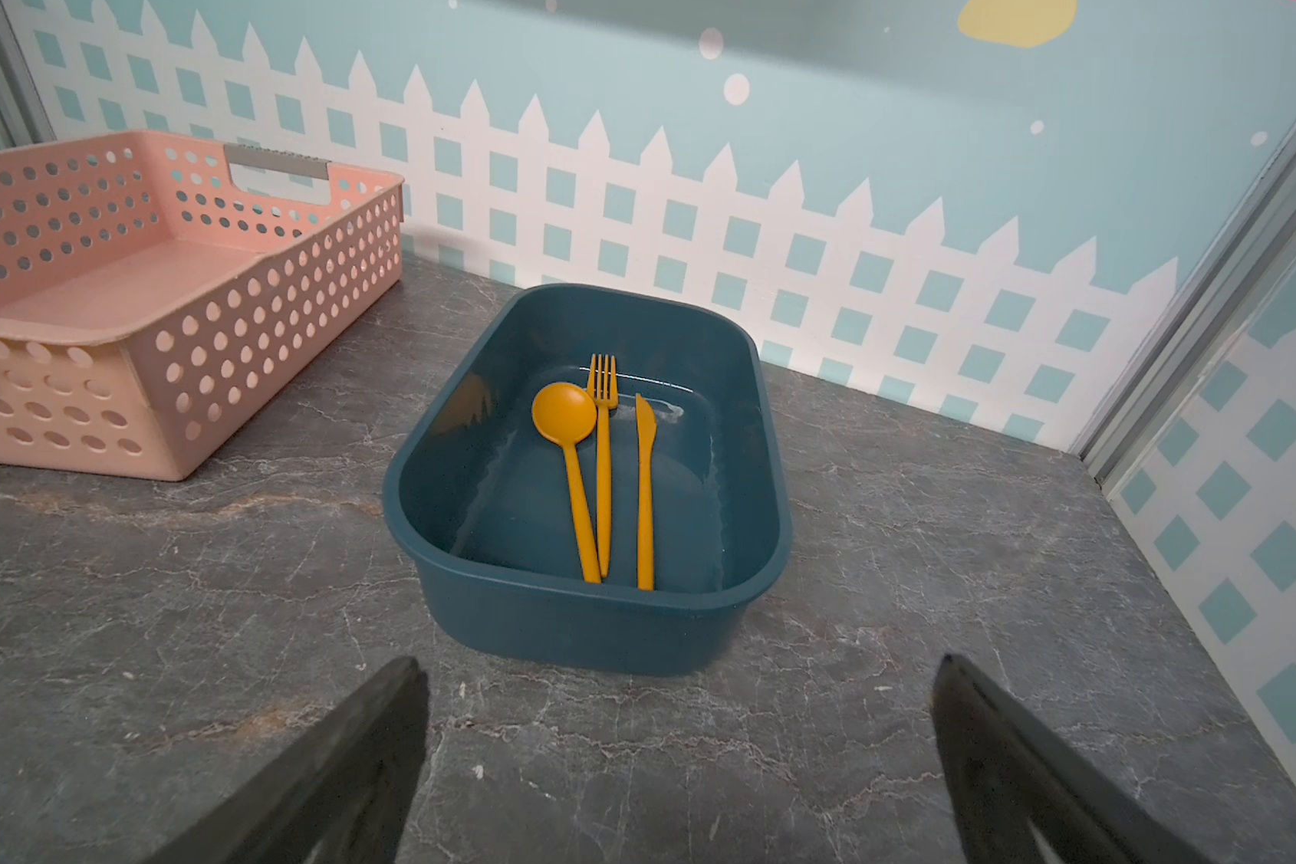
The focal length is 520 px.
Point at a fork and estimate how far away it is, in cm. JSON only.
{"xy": [601, 366], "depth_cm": 39.0}
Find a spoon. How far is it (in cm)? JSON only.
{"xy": [565, 414], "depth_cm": 33.2}
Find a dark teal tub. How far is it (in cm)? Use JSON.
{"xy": [478, 520], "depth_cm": 27.0}
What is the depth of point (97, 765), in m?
0.167
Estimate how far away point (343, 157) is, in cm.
54.0
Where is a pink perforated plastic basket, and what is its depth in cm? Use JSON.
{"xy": [151, 290], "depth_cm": 37.9}
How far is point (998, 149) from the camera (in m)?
0.400
